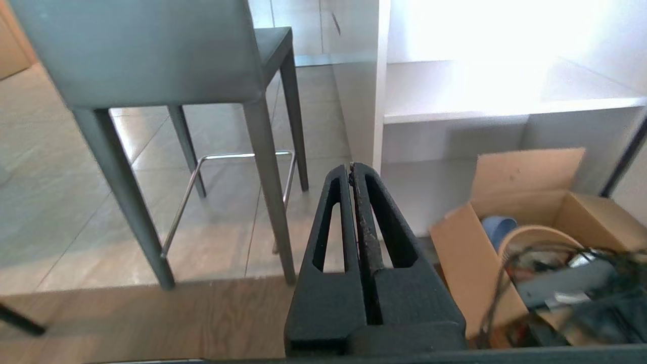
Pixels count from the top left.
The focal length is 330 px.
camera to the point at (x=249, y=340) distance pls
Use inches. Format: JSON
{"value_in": 30.2}

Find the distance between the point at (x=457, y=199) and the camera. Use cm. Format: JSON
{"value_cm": 92.2}

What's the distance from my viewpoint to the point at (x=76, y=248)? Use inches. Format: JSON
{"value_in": 40.8}

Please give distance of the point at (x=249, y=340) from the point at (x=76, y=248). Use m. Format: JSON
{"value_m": 0.696}

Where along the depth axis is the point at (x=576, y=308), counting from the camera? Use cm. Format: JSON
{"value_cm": 45.1}

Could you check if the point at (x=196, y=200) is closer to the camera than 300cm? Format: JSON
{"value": true}

